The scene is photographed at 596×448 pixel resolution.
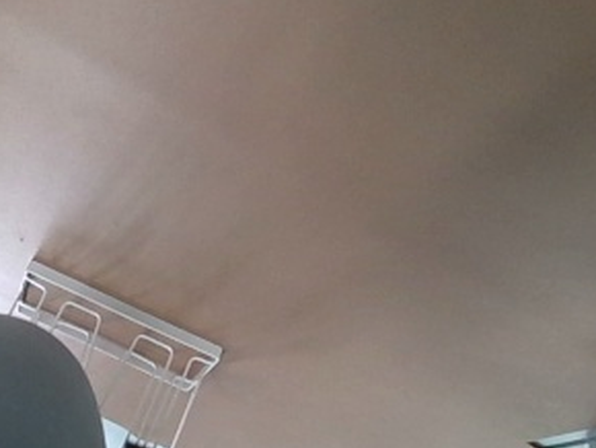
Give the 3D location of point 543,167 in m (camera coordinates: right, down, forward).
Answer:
(0.141, -0.033, 0.498)

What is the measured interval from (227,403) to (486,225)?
0.529 m

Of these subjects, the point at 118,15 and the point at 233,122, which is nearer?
the point at 118,15

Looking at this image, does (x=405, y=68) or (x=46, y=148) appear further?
(x=46, y=148)

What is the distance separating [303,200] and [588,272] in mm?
196

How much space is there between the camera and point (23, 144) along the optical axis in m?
0.633

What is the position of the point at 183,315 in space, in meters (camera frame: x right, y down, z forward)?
(-0.118, 0.094, 0.814)

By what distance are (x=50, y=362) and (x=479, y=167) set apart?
1.288 feet

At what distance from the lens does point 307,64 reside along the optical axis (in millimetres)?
477

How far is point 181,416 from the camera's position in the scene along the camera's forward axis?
98.8 cm

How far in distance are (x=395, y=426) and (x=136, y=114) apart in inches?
19.45

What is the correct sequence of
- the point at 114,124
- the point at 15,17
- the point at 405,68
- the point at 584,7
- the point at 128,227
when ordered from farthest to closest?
the point at 128,227 > the point at 114,124 > the point at 15,17 > the point at 405,68 > the point at 584,7

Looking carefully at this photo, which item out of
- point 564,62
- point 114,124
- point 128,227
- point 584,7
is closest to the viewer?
point 584,7

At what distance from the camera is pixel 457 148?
0.504 metres

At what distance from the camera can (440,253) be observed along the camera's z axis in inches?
23.64

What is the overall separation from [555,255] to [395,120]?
156mm

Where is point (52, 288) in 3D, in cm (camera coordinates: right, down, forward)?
(-26.6, 7.0, 83.4)

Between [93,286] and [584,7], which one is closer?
[584,7]

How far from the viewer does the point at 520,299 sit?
2.036ft

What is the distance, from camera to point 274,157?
0.557 m

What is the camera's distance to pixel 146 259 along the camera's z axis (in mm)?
739

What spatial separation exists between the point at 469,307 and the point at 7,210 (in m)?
0.426

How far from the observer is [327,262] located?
652 mm
